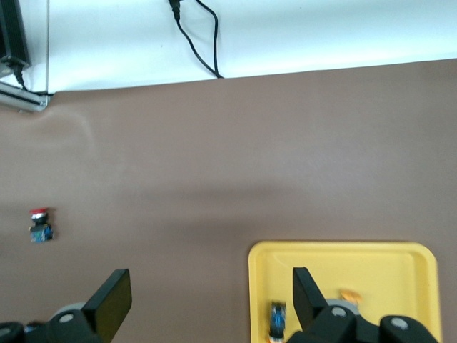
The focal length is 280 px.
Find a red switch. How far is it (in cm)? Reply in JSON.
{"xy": [41, 225], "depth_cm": 64.9}
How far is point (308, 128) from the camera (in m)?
0.557
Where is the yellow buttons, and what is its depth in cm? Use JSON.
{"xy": [279, 317], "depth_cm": 52.5}
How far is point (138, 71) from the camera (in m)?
0.636
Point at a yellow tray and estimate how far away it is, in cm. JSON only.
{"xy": [400, 271], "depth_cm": 51.7}
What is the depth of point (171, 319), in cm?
60.3
